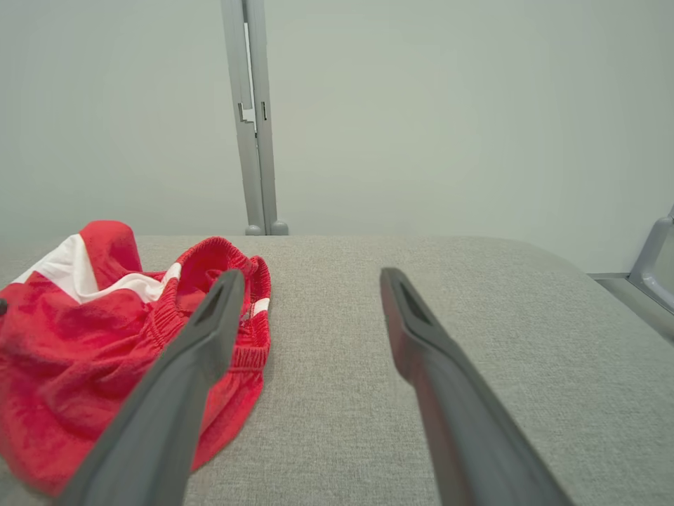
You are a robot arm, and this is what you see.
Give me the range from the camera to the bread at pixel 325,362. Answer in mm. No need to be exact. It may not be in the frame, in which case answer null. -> null
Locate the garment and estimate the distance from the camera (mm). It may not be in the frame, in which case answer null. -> 81,330, 182 mm
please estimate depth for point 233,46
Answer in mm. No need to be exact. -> It's roughly 596 mm from the lens.
